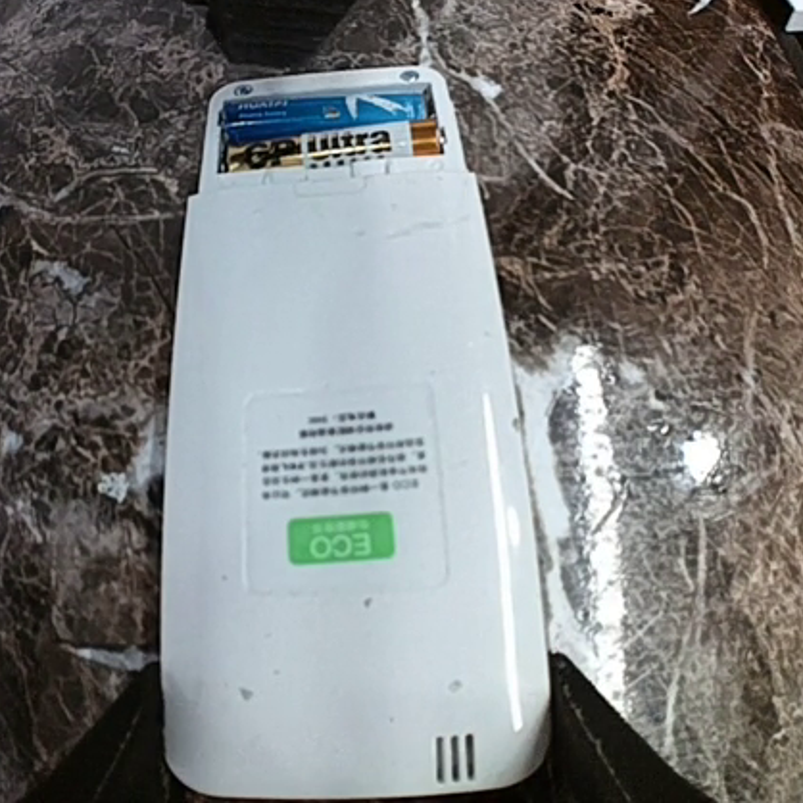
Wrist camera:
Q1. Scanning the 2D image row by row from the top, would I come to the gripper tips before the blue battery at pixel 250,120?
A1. no

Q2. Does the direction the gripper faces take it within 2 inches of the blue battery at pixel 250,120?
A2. no

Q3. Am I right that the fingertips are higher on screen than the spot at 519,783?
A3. yes

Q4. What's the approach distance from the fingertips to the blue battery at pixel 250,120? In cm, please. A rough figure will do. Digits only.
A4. 8

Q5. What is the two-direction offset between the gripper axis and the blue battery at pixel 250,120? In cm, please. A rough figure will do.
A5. 2 left, 8 up

